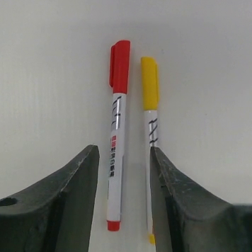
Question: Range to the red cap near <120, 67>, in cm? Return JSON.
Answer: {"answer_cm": 20.7}

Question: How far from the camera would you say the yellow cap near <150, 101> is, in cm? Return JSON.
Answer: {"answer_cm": 21.1}

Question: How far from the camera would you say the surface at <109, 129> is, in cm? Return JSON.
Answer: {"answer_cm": 20.9}

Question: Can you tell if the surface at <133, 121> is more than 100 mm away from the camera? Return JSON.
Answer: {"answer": true}

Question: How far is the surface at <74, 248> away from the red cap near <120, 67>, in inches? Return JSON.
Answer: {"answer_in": 5.5}

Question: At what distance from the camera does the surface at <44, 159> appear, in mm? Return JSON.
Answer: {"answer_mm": 198}

